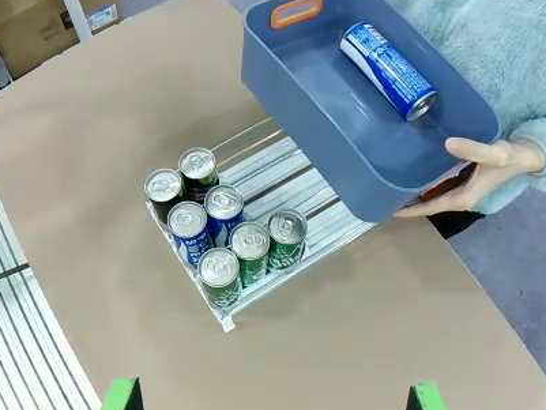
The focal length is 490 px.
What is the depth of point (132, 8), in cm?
208.6
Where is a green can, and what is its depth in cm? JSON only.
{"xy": [218, 264], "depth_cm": 60.8}
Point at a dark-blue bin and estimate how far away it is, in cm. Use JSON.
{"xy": [364, 124], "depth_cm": 58.5}
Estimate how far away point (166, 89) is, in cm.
87.4
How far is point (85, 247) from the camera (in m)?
0.766
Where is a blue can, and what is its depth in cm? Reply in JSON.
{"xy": [188, 219], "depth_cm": 62.8}
